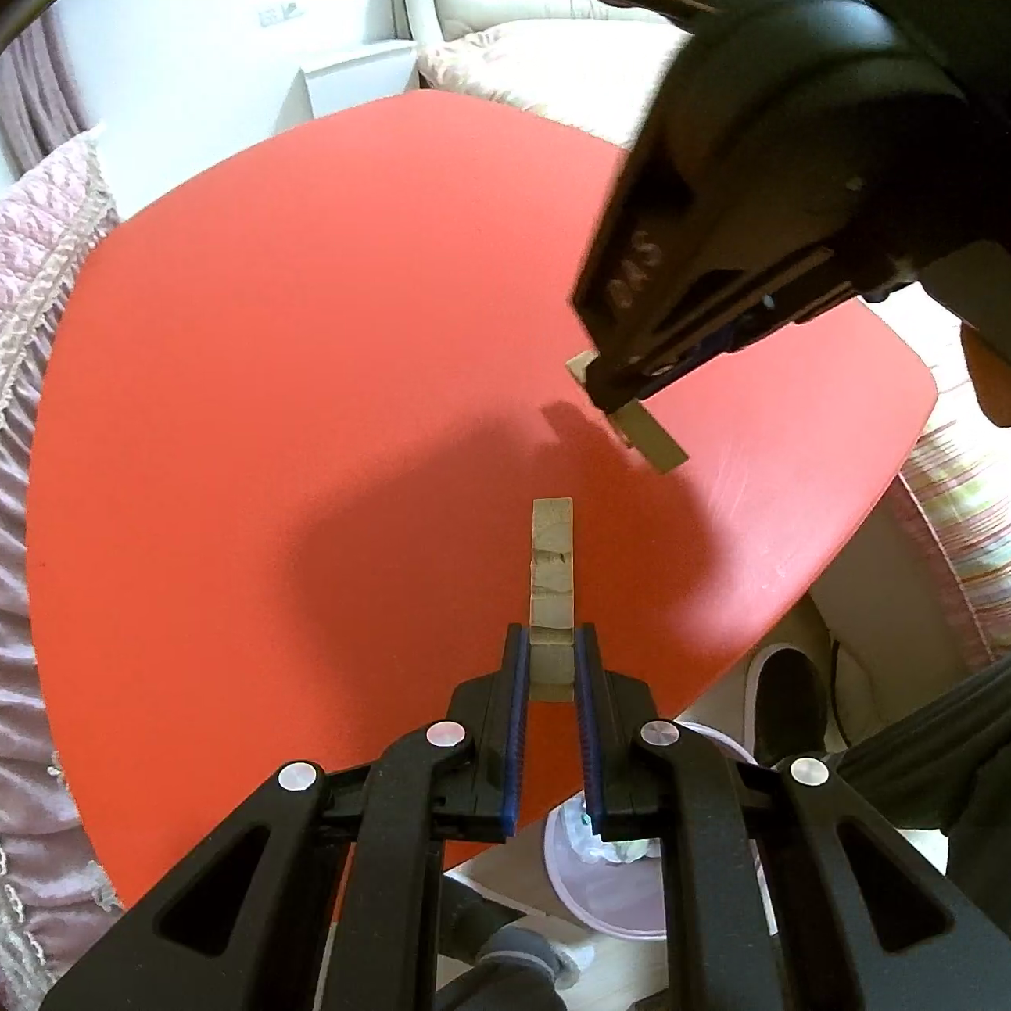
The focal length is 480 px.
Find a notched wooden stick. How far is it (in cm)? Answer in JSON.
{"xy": [551, 566], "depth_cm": 13.4}
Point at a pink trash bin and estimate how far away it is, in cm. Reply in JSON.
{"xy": [624, 879], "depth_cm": 44.0}
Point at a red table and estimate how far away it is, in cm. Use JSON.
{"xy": [272, 386], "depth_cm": 19.5}
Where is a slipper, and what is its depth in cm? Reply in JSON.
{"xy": [784, 699], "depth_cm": 55.5}
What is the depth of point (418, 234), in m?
0.249
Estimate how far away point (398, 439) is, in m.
0.182
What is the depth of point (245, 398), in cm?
19.2
